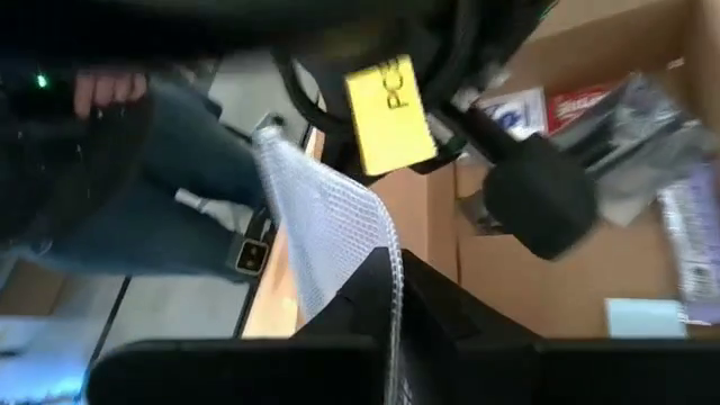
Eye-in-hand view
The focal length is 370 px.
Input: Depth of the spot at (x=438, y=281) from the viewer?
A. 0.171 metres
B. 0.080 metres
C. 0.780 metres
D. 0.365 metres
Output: B.
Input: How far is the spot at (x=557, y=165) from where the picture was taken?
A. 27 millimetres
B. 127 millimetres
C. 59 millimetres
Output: B.
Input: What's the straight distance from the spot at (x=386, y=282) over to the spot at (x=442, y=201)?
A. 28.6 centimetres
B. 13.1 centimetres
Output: A.
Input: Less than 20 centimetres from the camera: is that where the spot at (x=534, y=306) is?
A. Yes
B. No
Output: B.
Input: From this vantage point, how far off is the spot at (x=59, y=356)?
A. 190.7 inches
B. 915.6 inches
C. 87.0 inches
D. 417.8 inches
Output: C.
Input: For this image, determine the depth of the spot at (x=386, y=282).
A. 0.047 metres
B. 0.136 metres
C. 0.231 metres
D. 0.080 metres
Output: D.
